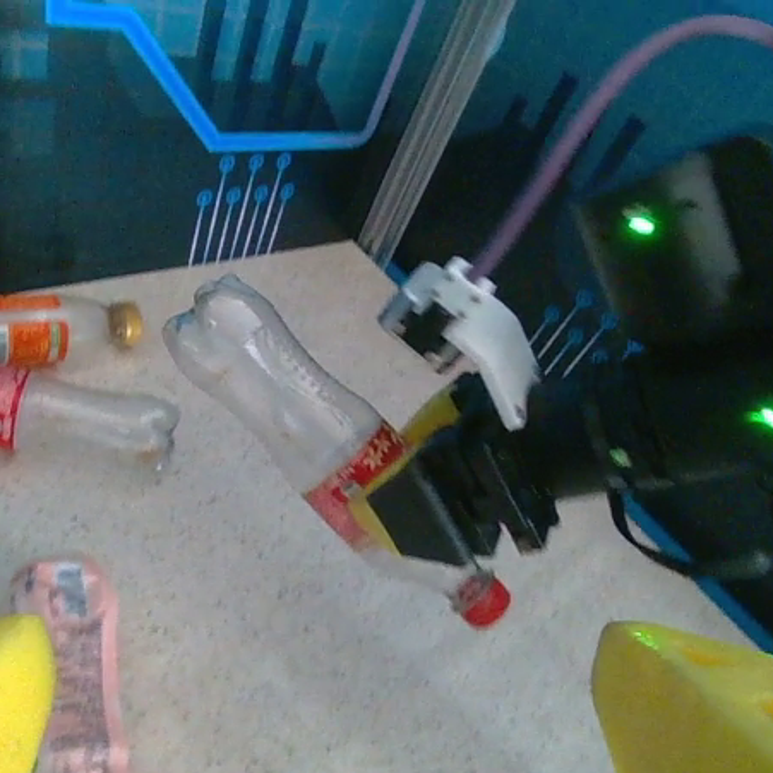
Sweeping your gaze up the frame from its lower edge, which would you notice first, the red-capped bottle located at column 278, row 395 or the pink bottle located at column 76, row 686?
The pink bottle
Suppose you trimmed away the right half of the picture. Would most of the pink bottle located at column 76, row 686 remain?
Yes
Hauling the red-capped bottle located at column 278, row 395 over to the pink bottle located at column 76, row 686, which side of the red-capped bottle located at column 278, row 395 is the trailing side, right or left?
Right
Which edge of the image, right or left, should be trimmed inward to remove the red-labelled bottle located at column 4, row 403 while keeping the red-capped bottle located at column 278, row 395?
Left
